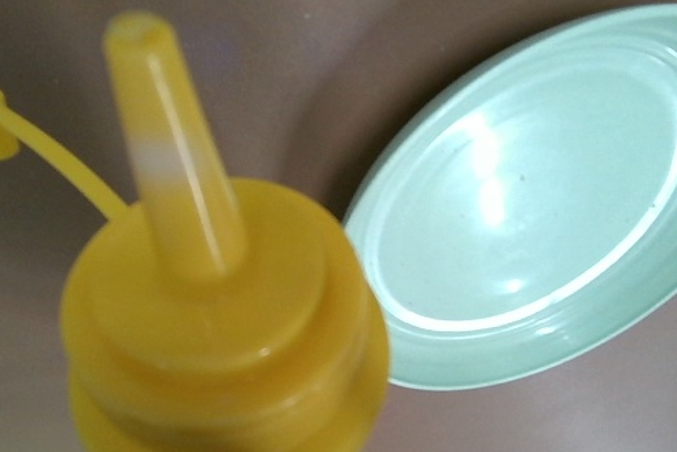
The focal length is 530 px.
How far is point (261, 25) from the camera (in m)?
0.161
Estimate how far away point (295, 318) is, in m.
0.070
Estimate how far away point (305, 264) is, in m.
0.073
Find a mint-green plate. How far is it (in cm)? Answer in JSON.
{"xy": [566, 187], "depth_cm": 23.6}
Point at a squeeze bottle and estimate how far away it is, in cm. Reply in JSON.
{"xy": [224, 327], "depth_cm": 6.8}
